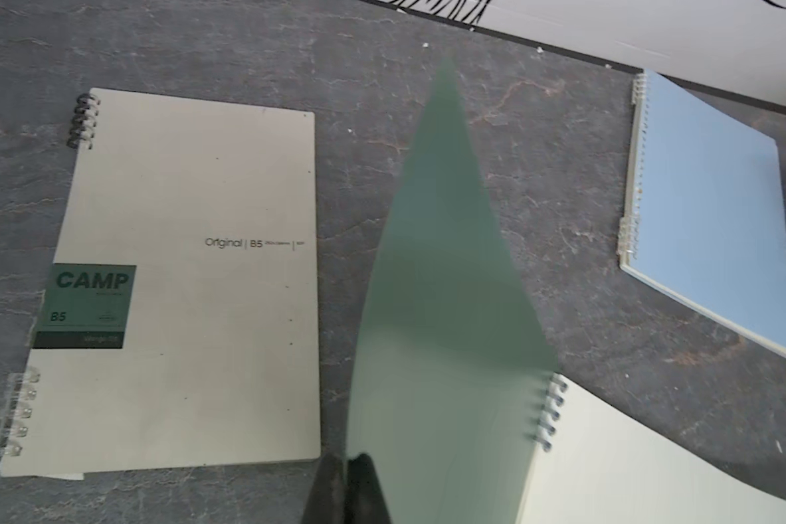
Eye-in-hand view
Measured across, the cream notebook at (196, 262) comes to 18.5 centimetres.
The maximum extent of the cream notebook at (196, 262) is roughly 26.2 centimetres.
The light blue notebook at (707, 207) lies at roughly 47.1 centimetres from the camera.
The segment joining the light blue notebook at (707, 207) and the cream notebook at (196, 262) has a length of 51.3 centimetres.
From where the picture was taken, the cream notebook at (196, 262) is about 33.0 centimetres away.
